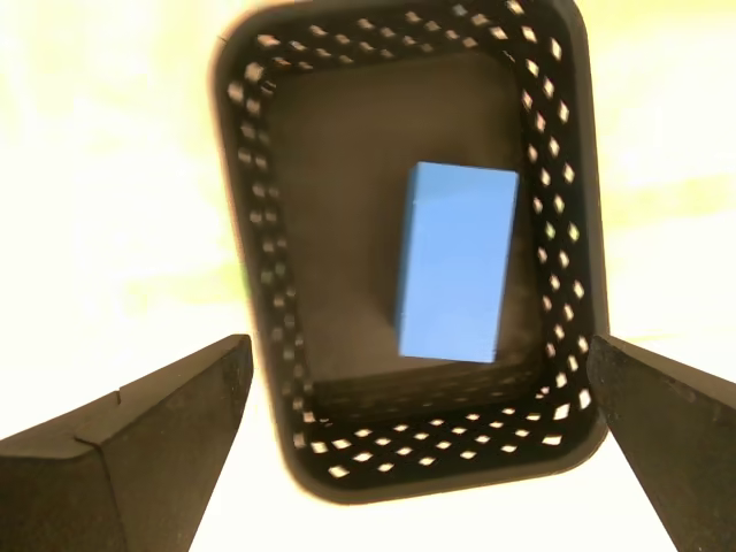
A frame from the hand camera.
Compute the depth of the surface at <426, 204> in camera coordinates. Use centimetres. approx. 18.0cm
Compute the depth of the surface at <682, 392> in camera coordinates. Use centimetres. approx. 7.6cm
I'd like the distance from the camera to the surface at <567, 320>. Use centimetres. approx. 20.2cm
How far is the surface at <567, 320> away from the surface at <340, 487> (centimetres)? approx. 12.3cm
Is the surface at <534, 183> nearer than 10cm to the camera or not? no
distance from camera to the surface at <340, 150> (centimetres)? approx. 21.7cm
